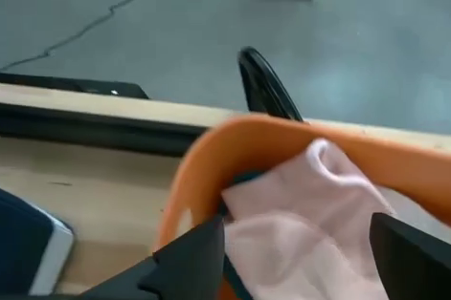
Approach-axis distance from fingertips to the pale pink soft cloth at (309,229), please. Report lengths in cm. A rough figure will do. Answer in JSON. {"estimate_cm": 3}
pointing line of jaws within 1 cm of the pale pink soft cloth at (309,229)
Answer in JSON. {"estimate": false}
